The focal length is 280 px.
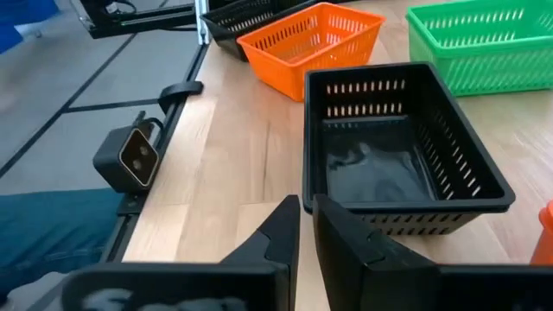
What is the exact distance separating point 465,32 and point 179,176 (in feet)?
1.198

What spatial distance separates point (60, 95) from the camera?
227.4cm

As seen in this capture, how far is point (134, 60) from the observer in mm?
2544

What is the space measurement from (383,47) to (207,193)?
31.6 centimetres

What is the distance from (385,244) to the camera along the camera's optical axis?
0.218 ft

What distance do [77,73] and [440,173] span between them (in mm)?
3119

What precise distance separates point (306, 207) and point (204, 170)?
0.141 meters

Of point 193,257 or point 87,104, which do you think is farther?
point 87,104

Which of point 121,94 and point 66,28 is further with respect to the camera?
point 66,28

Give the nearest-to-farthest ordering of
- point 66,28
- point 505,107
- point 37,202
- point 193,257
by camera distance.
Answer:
point 193,257 < point 505,107 < point 37,202 < point 66,28

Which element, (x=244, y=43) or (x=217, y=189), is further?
(x=244, y=43)

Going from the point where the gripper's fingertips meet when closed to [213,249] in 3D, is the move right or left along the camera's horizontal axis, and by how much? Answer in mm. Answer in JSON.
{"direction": "left", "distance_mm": 58}

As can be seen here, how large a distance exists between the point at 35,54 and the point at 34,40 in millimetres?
511

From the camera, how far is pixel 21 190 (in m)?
1.531

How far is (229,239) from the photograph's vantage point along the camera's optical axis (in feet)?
0.714

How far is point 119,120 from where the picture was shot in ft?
6.160

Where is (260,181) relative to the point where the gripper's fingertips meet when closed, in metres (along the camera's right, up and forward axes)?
(-0.025, -0.003, 0.144)

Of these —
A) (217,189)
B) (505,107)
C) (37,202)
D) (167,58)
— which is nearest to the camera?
(217,189)

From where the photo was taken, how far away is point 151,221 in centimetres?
24.1

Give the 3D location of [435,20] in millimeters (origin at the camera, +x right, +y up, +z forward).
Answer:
(184, 160, 325)

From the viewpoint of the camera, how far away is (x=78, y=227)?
0.446 m

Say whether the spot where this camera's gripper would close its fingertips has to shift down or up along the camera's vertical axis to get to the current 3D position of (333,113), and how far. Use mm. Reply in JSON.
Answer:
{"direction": "up", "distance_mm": 62}

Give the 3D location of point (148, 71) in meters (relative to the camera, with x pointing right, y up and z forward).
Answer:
(-1.072, 0.721, 2.342)

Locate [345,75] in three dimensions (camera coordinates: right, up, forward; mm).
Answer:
(63, 75, 257)

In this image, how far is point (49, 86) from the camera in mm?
2424

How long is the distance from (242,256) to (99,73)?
293.9 centimetres

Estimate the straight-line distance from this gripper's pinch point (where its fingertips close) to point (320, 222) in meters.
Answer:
0.017
